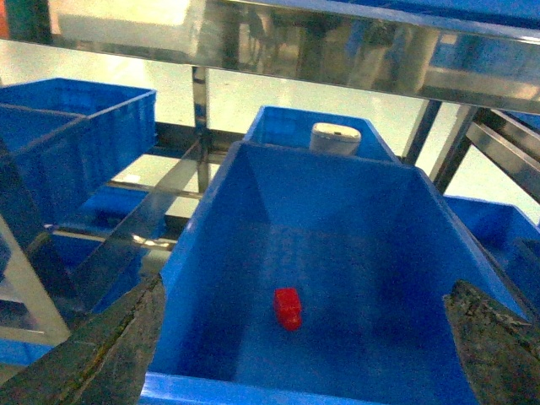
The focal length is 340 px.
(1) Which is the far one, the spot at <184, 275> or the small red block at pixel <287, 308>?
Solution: small red block at pixel <287, 308>
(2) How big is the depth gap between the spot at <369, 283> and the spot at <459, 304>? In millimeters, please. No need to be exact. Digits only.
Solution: 496
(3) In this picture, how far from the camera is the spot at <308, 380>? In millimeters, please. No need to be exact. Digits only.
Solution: 433
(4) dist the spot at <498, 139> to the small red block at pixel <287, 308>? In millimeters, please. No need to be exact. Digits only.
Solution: 670
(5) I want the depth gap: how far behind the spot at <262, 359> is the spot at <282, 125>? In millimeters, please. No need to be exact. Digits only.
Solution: 565
